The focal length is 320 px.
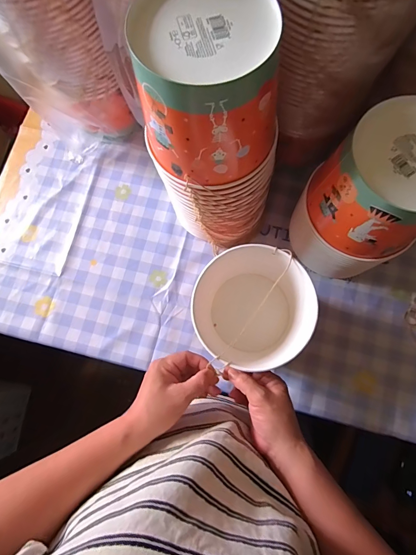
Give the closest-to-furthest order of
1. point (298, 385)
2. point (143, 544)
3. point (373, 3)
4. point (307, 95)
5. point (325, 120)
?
point (143, 544) → point (373, 3) → point (307, 95) → point (325, 120) → point (298, 385)

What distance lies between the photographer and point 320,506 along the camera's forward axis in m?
0.34

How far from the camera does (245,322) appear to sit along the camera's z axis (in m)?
0.53

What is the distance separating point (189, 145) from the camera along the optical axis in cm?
30.8

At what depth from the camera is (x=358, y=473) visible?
781 millimetres

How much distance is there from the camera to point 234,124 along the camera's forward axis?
0.28 meters

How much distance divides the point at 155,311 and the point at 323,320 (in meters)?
0.29

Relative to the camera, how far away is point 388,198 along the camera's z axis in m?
0.30

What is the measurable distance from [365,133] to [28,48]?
433mm

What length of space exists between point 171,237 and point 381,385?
17.17 inches

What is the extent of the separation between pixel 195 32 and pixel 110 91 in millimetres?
298

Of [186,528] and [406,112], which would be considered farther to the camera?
[406,112]

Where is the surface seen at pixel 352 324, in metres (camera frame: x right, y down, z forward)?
(0.246, 0.079, 0.536)

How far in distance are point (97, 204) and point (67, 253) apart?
109mm

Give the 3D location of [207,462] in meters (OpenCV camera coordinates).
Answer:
(0.000, 0.175, 0.313)

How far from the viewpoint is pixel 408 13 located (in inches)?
10.71

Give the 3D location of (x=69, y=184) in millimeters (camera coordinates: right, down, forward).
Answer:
(-275, -186, 630)

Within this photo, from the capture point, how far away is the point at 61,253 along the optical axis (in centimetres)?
60.1

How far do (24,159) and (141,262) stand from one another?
13.47 inches

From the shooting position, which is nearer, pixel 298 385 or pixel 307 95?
pixel 307 95

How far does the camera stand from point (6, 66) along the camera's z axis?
469 millimetres

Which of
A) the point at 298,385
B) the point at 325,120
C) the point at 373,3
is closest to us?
the point at 373,3

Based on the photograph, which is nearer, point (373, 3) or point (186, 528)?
point (186, 528)
